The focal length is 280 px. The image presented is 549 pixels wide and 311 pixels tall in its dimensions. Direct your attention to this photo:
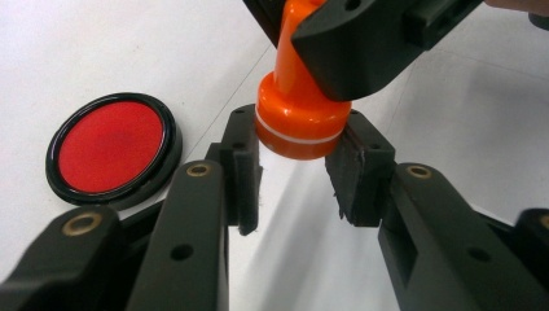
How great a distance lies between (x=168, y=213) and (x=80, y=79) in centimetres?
17.7

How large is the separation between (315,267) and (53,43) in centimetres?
24.0

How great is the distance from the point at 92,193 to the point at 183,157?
0.149 ft

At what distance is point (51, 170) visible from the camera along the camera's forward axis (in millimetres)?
139

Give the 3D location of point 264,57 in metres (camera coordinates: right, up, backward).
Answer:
(-0.005, 0.064, -0.184)

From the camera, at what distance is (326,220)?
13.1 centimetres

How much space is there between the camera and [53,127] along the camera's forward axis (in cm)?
16.8

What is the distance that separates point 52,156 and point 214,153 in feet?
0.356

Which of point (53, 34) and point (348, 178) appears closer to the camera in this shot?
point (348, 178)

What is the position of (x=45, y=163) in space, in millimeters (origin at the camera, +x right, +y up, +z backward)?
(-115, -5, -141)

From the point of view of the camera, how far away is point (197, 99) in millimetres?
171

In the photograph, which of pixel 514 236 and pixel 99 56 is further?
pixel 99 56

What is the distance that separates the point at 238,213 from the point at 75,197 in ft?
0.315

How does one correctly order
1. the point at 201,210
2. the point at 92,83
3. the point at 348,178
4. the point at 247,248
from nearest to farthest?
the point at 201,210 < the point at 348,178 < the point at 247,248 < the point at 92,83

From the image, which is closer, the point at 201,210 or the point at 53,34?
the point at 201,210

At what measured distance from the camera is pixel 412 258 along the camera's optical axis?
0.070m

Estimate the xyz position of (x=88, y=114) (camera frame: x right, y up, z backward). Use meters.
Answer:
(-0.103, 0.023, -0.156)

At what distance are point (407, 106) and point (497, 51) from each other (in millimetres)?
77

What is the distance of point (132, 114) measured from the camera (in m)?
0.153

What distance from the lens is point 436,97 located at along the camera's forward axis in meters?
0.159

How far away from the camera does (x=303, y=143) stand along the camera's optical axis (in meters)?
0.084

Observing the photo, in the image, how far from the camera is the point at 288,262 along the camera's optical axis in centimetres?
12.3

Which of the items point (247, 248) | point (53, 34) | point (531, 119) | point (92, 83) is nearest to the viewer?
point (247, 248)
